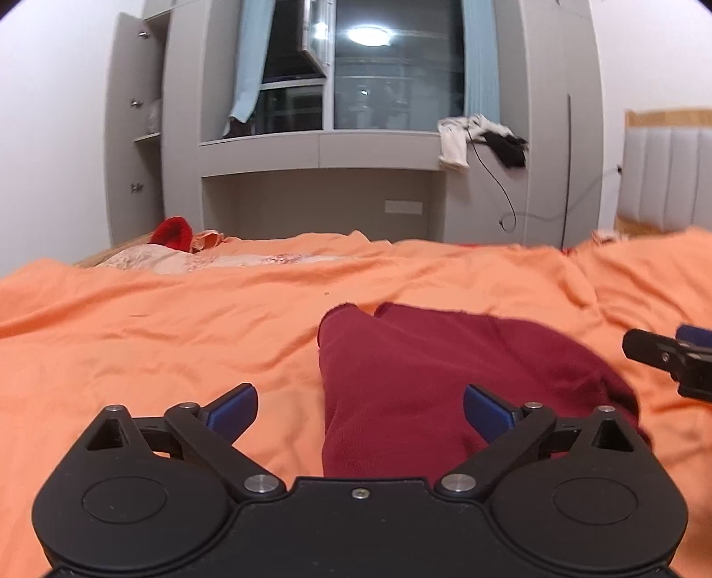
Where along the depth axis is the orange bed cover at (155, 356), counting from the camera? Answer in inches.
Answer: 13.0 inches or so.
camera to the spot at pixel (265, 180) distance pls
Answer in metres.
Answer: Roughly 2.219 metres.
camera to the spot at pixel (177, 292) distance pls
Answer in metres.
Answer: Somewhere near 0.465 metres.
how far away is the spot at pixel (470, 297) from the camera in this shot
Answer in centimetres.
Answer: 48.3 centimetres, roughly.
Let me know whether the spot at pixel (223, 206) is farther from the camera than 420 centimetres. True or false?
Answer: false
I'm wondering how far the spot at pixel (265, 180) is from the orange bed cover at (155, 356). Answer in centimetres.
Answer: My estimate is 210.5 centimetres.
